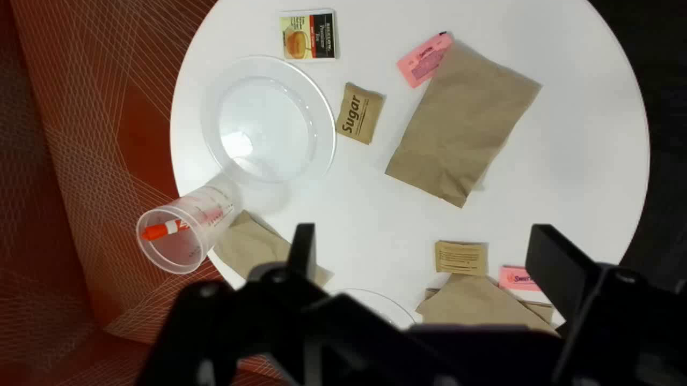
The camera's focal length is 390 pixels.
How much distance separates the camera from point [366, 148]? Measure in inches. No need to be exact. 19 inches.
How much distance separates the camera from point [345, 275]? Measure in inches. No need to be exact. 23 inches.
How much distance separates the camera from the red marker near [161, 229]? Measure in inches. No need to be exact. 20 inches.
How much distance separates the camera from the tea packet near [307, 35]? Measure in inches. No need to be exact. 18 inches.
